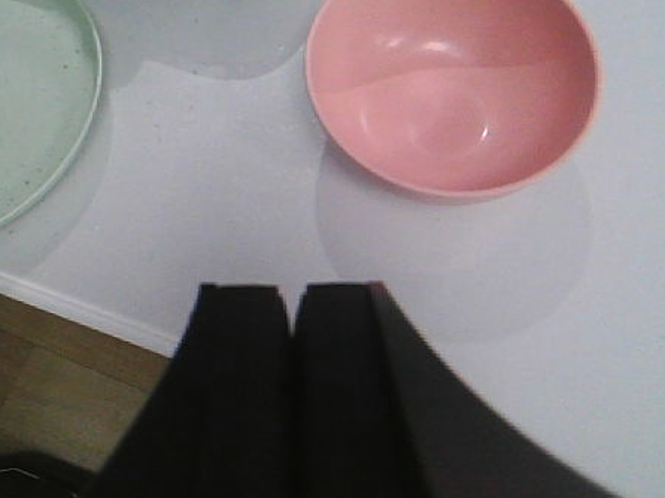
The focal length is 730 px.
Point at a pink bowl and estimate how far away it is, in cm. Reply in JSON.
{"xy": [454, 76], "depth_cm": 39.0}
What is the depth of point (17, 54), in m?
0.416
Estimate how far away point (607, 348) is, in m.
0.342
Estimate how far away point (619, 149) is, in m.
0.384
